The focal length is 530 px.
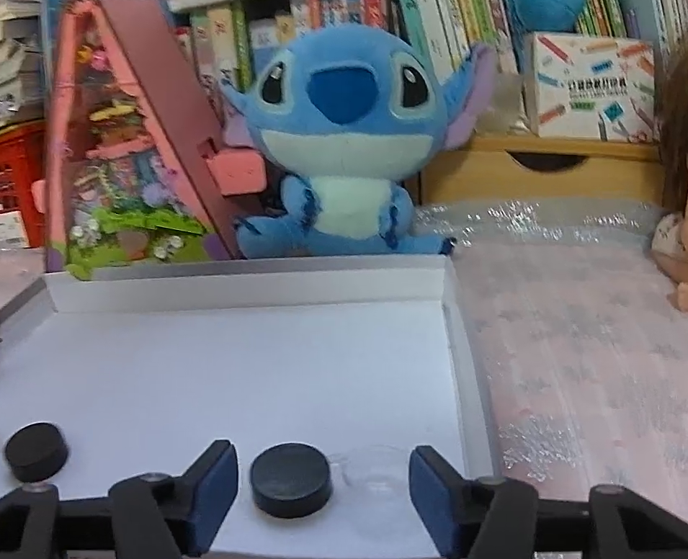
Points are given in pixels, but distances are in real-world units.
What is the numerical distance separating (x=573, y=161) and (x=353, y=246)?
22.7 cm

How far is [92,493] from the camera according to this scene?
0.685ft

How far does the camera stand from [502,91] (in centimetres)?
45.6

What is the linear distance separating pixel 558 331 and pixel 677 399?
3.56 inches

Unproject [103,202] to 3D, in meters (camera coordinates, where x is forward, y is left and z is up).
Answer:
(0.421, 0.203, 0.069)

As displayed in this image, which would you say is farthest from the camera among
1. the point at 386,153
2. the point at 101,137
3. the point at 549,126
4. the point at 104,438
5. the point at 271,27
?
the point at 271,27

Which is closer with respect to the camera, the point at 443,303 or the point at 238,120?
the point at 443,303

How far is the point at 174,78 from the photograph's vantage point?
1.344ft

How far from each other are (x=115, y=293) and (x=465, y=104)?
1.023ft

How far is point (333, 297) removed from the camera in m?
0.355

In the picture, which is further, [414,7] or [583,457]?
[414,7]

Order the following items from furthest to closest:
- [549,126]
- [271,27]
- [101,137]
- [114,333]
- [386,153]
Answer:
[271,27] → [549,126] → [101,137] → [386,153] → [114,333]

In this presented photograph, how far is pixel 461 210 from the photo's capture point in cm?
46.1

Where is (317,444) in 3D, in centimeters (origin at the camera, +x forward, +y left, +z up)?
(23.7, 1.2, -7.5)

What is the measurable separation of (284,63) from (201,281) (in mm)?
167

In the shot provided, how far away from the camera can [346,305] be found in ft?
1.162

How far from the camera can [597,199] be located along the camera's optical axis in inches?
17.70

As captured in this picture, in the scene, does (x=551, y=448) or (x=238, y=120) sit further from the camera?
(x=238, y=120)

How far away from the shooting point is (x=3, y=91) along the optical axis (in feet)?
1.468

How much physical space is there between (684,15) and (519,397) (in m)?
0.413

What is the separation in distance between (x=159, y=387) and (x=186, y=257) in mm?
159

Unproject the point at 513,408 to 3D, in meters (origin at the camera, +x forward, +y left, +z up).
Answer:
(0.251, -0.084, -0.063)

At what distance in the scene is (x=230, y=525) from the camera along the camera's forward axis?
194 millimetres
